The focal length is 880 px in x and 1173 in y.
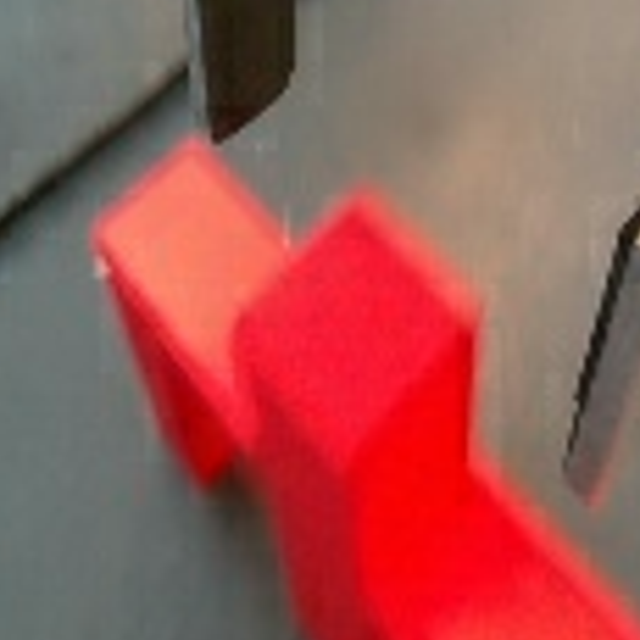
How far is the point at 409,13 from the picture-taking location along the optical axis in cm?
33.7

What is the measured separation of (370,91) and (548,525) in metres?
0.14

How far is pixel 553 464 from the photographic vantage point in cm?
24.2

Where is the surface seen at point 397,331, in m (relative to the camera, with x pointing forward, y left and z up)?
(0.144, -0.013, -0.002)

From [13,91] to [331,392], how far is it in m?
0.20

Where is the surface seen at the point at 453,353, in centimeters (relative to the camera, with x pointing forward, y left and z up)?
(14.4, -2.2, -0.4)

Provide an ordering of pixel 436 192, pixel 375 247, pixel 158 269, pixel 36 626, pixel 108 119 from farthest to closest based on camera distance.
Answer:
pixel 108 119, pixel 436 192, pixel 36 626, pixel 158 269, pixel 375 247

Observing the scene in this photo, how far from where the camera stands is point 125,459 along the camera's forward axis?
10.10 inches

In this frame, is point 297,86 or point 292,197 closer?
point 292,197

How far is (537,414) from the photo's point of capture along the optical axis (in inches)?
9.86

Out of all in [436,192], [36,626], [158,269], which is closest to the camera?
[158,269]

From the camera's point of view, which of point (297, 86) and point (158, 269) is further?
point (297, 86)

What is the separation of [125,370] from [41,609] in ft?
0.20

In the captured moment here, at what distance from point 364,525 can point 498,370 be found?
0.395 feet

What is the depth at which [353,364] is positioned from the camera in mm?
142

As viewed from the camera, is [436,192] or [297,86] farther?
[297,86]

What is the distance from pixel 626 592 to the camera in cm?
22.3

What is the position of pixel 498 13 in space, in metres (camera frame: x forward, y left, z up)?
(0.333, -0.067, 0.086)

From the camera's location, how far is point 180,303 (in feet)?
0.64

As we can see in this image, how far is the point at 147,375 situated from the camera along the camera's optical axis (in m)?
0.23

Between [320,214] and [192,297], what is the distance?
105 mm

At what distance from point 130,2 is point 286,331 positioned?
0.20 m

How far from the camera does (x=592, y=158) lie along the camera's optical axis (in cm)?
29.5
